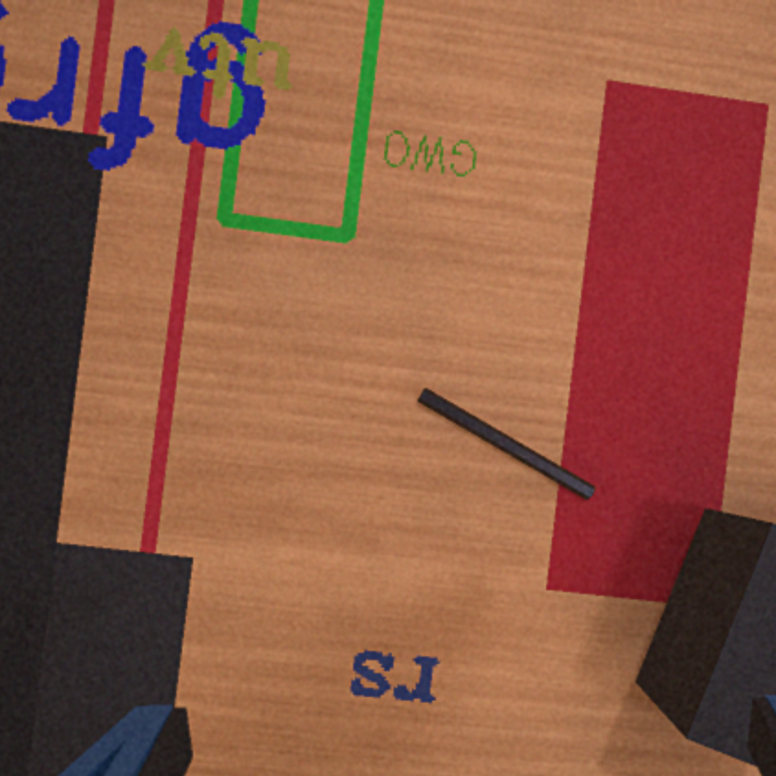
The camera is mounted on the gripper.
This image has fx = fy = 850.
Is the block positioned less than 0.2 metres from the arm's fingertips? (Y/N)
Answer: Y.
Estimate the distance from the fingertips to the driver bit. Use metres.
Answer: 0.089 metres.
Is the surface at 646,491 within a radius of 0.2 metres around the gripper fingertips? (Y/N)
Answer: Y.
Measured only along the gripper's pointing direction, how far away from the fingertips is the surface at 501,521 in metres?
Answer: 0.085 metres.
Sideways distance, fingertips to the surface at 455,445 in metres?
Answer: Left: 0.003 metres.
